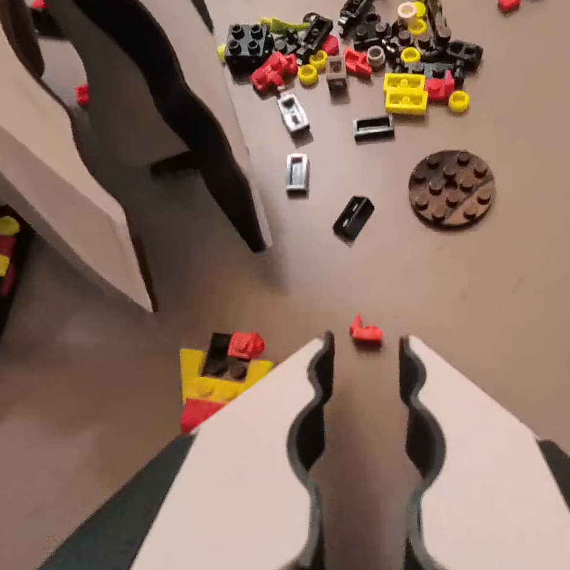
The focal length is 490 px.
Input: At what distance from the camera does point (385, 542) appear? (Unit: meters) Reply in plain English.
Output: Roughly 0.139 m.
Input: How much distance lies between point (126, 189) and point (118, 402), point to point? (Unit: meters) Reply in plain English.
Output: It's about 0.088 m.
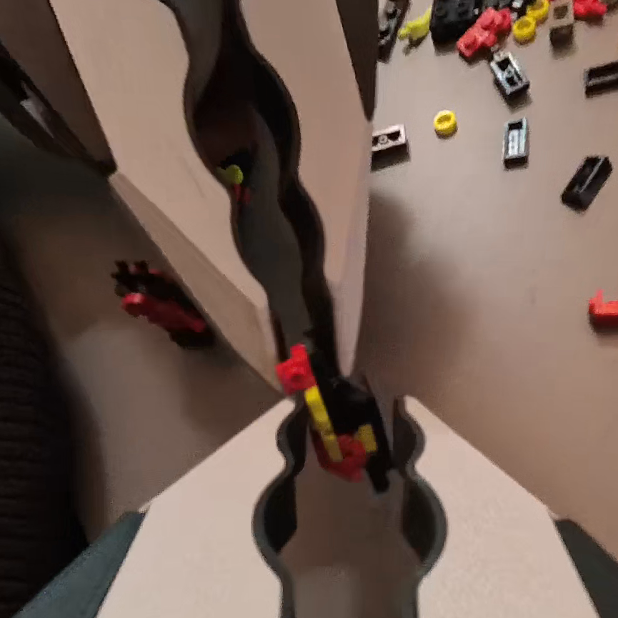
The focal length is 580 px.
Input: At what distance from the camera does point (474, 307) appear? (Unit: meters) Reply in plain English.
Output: Roughly 0.189 m.
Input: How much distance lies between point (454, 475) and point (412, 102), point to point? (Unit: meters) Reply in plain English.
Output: It's about 0.175 m.
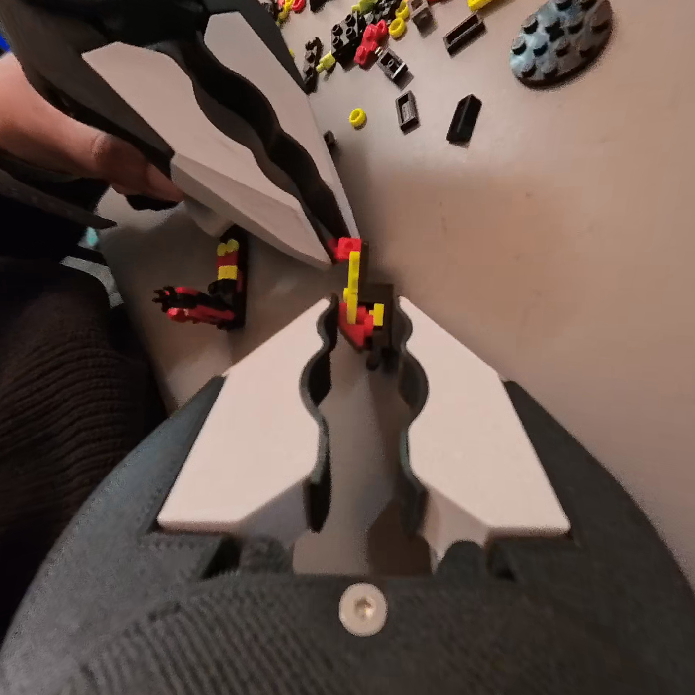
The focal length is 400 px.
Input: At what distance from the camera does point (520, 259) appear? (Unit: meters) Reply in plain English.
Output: Roughly 0.128 m.
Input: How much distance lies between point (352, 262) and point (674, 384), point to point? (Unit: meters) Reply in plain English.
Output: It's about 0.101 m.
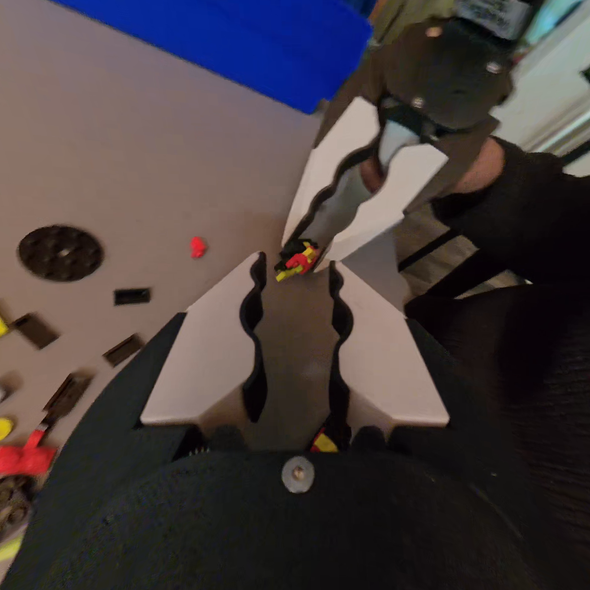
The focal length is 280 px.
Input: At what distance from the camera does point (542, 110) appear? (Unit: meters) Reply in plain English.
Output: Roughly 2.113 m.
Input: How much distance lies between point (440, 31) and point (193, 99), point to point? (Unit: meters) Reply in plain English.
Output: It's about 0.193 m.
